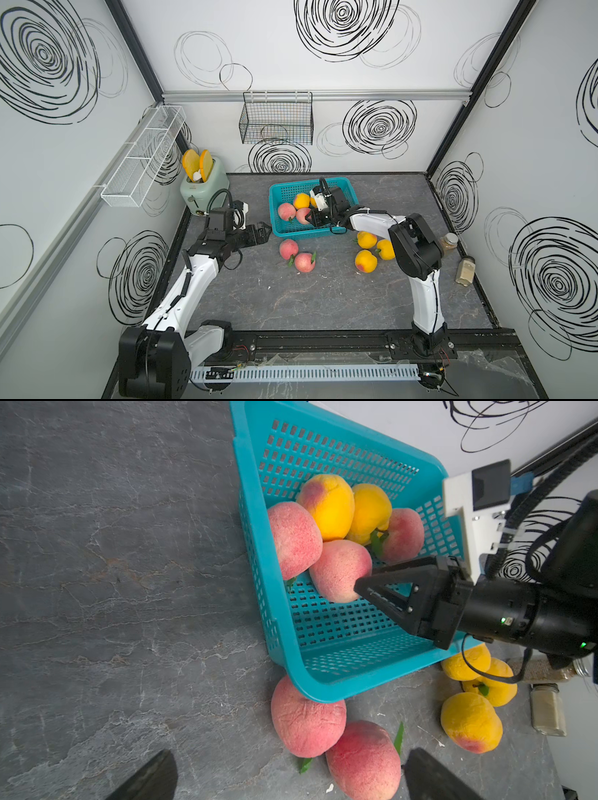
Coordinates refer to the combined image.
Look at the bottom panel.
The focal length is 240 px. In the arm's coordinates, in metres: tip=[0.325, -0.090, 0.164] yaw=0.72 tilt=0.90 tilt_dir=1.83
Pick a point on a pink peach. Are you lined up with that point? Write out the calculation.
Pink peach: at (338, 570)
Going straight down, the gripper lands at: (206, 728)
Offset right in the image ≈ 0.117 m
Offset up in the image ≈ 0.155 m
Image right, in the arm's axes = (cos(yaw), sin(yaw)) = (cos(0.72), sin(0.72)) = (0.752, 0.659)
Image up, in the arm's axes = (-sin(yaw), cos(yaw)) = (-0.659, 0.752)
Move = offset right × image right + offset up × image up = 0.117 × (0.752, 0.659) + 0.155 × (-0.659, 0.752) = (-0.014, 0.194) m
Target = tip + move = (0.325, -0.090) + (-0.014, 0.194) = (0.311, 0.104) m
Length of the move = √((-0.014)² + 0.194²) = 0.195 m
Lined up (within 0.02 m)? 0.195 ≥ 0.02, so no
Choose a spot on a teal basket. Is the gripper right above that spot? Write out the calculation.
Teal basket: at (320, 692)
Going straight down, the gripper lands at: (206, 728)
Offset right in the image ≈ 0.056 m
Offset up in the image ≈ 0.028 m
Image right, in the arm's axes = (cos(yaw), sin(yaw)) = (cos(0.72), sin(0.72)) = (0.752, 0.659)
Image up, in the arm's axes = (-sin(yaw), cos(yaw)) = (-0.659, 0.752)
Move = offset right × image right + offset up × image up = 0.056 × (0.752, 0.659) + 0.028 × (-0.659, 0.752) = (0.024, 0.058) m
Target = tip + move = (0.325, -0.090) + (0.024, 0.058) = (0.349, -0.032) m
Length of the move = √(0.024² + 0.058²) = 0.063 m
Lined up (within 0.02 m)? 0.063 ≥ 0.02, so no
